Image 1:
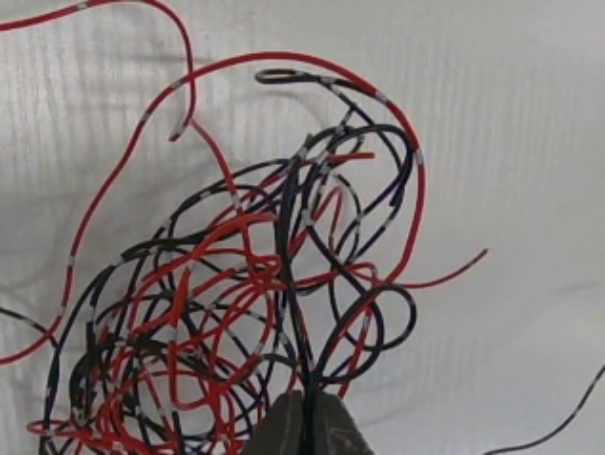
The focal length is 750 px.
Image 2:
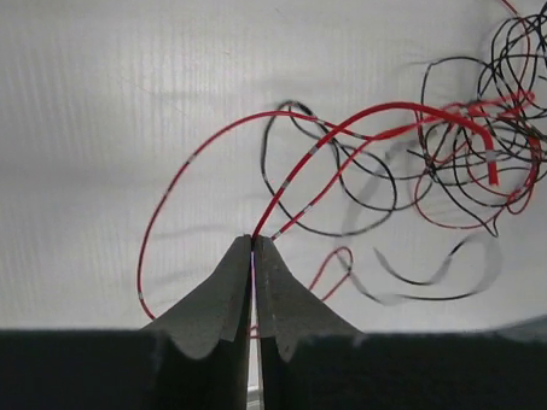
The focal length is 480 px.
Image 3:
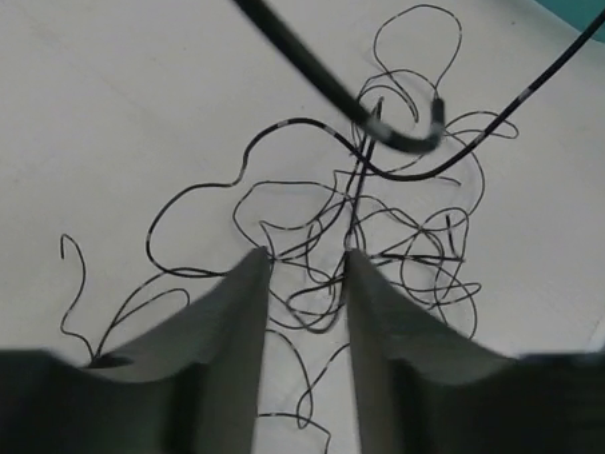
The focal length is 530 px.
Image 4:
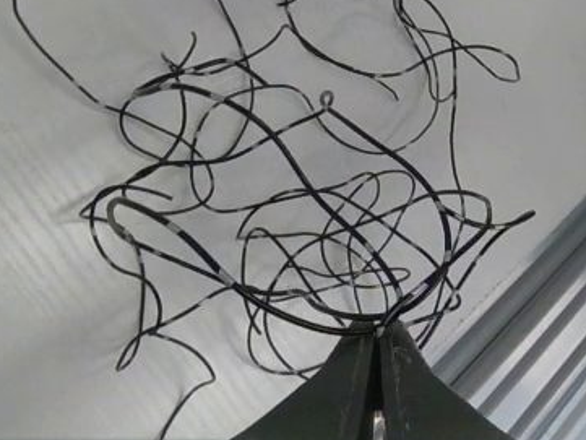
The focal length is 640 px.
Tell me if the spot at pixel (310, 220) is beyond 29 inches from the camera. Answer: No
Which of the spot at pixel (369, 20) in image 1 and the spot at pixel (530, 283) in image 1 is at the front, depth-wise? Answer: The spot at pixel (369, 20) in image 1
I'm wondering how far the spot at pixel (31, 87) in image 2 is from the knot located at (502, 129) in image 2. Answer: 10.9 inches
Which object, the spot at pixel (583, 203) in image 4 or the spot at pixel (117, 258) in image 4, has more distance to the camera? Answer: The spot at pixel (583, 203) in image 4
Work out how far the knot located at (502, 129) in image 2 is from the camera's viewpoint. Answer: 12.2 inches
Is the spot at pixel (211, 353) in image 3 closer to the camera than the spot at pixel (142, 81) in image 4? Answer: Yes
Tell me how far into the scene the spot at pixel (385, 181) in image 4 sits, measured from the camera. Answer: 13.5 inches
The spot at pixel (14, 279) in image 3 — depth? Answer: 12.5 inches
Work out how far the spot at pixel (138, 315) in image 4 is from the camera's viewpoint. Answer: 10.9 inches
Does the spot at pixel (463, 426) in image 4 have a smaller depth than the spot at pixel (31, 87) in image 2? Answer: Yes
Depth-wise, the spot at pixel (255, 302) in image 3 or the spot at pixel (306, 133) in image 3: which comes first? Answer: The spot at pixel (255, 302) in image 3
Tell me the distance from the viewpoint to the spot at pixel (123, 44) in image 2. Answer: 8.3 inches
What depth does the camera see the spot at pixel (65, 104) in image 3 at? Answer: 14.1 inches
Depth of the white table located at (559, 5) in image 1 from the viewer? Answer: 11.1 inches
